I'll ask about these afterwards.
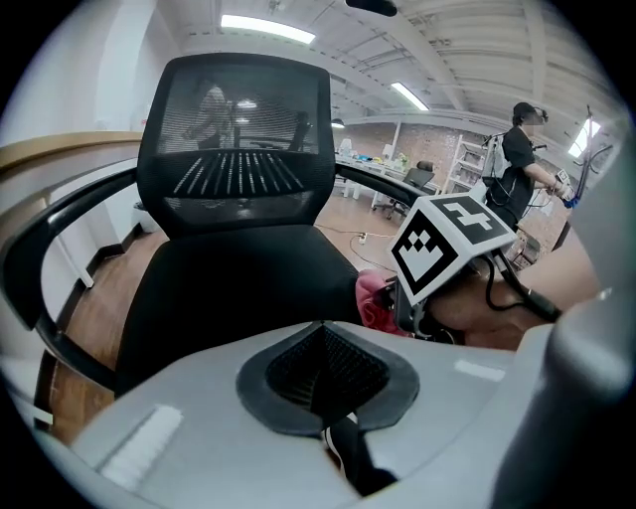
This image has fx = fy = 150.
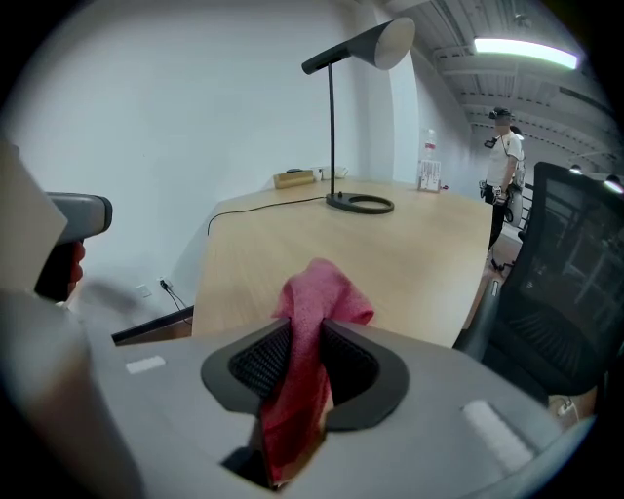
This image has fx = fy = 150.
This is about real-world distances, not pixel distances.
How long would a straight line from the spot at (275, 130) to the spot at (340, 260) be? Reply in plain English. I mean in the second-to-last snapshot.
I'd say 372 millimeters.

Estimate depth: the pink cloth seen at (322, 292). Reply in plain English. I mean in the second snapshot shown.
Looks like 116 millimeters.

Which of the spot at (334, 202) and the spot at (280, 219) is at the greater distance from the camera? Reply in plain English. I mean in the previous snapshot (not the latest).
The spot at (334, 202) is deeper.

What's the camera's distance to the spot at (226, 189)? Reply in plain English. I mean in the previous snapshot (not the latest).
Approximately 323 millimeters.

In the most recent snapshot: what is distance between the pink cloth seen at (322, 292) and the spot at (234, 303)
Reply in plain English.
Looks like 107 millimeters.

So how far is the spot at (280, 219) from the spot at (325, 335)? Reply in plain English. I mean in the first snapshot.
~408 millimeters

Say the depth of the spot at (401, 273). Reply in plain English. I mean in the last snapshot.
I'd say 168 millimeters.

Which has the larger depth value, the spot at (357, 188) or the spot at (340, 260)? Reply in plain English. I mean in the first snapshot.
The spot at (357, 188) is the farther one.

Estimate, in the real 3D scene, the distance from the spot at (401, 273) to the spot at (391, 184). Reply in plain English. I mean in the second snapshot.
Best guess: 719 millimeters.

